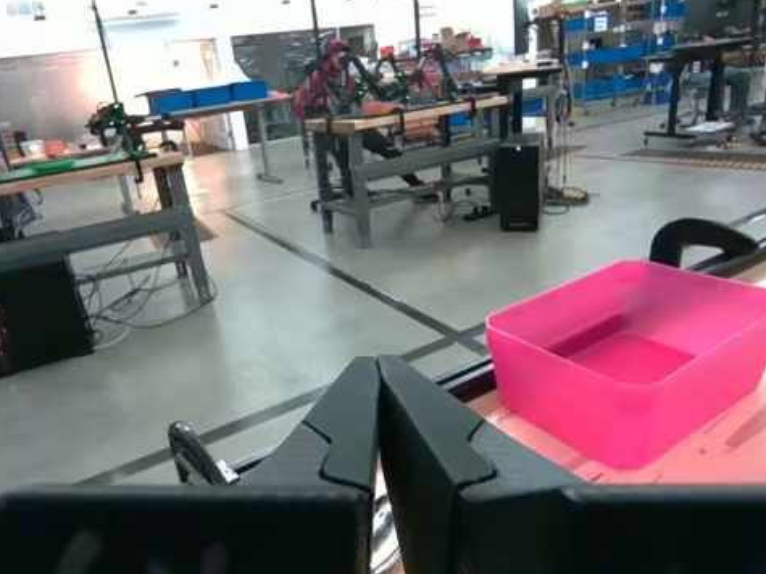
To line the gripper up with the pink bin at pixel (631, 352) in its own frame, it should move 24.0 cm right and 14.2 cm down.
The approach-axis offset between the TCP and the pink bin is 29.7 cm.
